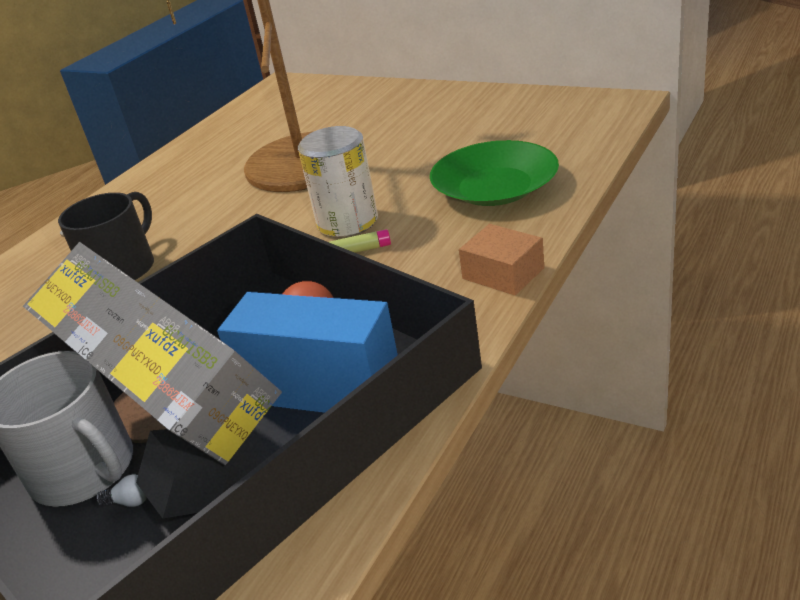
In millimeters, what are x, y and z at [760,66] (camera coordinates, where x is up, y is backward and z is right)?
(780, -2786, 1204)

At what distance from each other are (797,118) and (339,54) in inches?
65.03

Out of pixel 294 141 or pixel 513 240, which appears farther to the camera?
pixel 294 141

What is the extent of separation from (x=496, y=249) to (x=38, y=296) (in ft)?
1.380

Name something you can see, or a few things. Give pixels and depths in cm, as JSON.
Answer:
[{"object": "mug", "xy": [113, 234], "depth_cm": 92.5}, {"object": "plate", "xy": [494, 171], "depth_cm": 103.8}]

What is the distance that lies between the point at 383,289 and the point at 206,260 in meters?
0.199

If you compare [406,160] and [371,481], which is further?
[406,160]

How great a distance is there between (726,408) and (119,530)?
1.227 meters

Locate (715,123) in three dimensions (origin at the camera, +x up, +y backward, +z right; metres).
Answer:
(0.529, -2.500, 0.946)

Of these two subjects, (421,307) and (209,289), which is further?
(209,289)

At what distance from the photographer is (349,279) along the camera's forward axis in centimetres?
81.7

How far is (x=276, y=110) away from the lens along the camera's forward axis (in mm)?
1329

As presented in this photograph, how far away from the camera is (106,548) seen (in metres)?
0.636

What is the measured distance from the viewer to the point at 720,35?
3.064 m

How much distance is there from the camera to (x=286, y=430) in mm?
713

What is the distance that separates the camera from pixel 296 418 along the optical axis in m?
0.723

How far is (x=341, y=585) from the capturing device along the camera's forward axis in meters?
0.580

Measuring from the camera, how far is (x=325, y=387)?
703 millimetres
